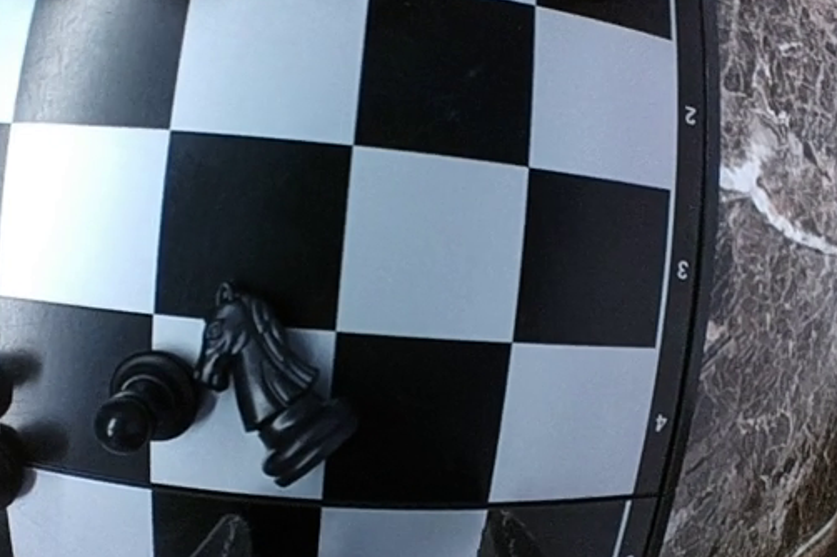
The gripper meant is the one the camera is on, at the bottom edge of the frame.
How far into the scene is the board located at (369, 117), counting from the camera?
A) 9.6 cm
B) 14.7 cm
A
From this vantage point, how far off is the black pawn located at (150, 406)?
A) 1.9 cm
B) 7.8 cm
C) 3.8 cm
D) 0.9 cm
B
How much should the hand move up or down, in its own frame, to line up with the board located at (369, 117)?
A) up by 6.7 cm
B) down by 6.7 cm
A
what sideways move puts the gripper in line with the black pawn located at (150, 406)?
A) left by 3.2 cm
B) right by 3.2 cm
A
